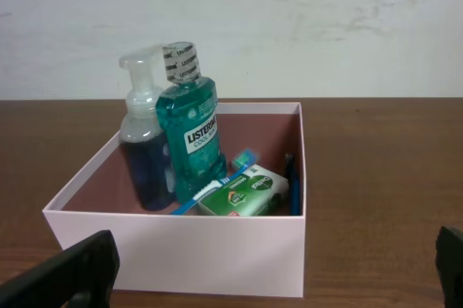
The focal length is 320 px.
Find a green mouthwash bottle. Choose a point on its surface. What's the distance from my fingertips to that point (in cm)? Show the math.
Where the fingertips would meet: at (267, 248), depth ≈ 9.5 cm
Green mouthwash bottle: at (188, 100), depth ≈ 30.2 cm
Ahead = object depth − fingertip depth = 30.2 − 9.5 = 20.7 cm
Right of the fingertips ≈ -7.6 cm
Down from the fingertips ≈ -6.5 cm
Total distance = √(ahead² + right² + down²) = √(20.7² + (-7.6)² + (-6.5)²) = 23.0 cm
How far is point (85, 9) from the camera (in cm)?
56.7
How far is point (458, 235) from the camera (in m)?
0.085
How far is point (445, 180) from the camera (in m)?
0.389
